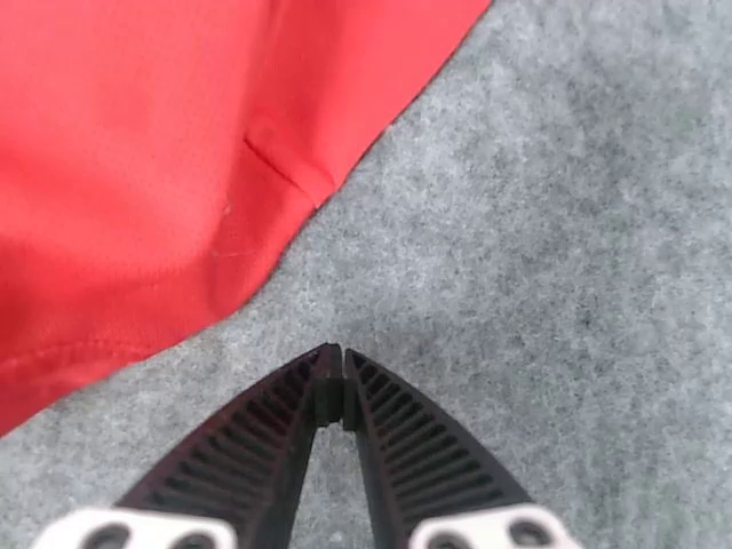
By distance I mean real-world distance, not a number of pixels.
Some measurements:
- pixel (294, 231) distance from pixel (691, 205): 4.4 inches
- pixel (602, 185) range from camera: 5.8 inches
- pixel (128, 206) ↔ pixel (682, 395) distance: 6.1 inches
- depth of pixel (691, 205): 5.8 inches
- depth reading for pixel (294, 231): 5.5 inches
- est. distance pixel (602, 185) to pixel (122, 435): 5.7 inches
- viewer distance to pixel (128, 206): 5.2 inches
